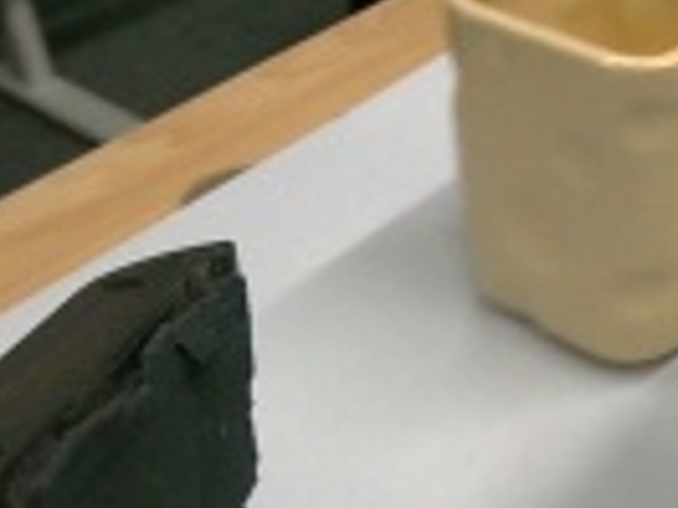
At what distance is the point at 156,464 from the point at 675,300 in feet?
0.88

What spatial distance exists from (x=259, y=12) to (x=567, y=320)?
1.87 meters

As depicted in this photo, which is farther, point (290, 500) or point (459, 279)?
point (459, 279)

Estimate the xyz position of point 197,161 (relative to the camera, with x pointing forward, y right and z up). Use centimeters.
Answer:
(52.5, -6.0, 4.1)

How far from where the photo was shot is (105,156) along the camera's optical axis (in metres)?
0.54

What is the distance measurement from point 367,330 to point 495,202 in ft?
0.22

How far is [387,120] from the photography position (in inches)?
19.45

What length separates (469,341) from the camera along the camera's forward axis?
370 mm

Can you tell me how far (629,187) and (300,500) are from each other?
0.13 m

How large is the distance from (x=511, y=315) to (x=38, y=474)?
31.5 centimetres

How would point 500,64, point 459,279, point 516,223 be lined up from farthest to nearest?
point 459,279
point 516,223
point 500,64

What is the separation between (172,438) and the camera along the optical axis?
0.09 metres

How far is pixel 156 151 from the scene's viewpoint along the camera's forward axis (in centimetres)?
53.5

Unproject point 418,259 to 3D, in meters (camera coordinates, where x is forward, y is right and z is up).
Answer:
(0.410, 0.030, -0.002)

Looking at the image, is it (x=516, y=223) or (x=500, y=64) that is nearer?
(x=500, y=64)

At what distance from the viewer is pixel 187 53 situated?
6.651ft

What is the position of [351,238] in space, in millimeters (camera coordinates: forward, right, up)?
(426, 6, 6)

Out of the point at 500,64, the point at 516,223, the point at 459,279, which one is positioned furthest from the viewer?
the point at 459,279

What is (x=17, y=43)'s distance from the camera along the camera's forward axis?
184.2 cm

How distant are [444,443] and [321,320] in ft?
0.25

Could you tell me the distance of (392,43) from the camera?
59.8 centimetres

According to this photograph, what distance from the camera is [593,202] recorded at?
0.31m
